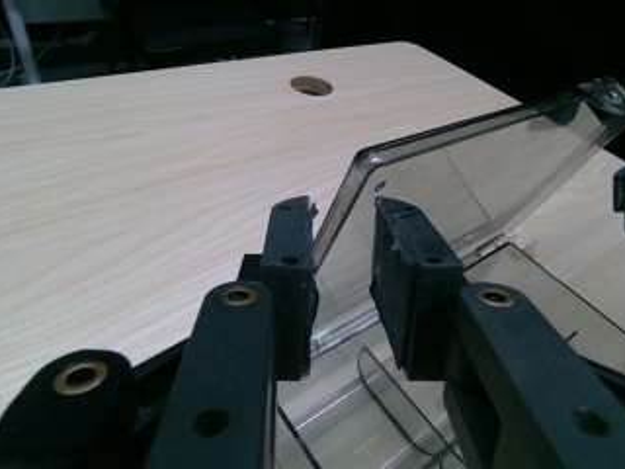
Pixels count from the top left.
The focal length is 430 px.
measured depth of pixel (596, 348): 238 millimeters
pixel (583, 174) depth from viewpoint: 432 millimeters
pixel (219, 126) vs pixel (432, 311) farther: pixel (219, 126)
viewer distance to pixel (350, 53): 574 millimeters
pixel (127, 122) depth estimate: 375 millimeters
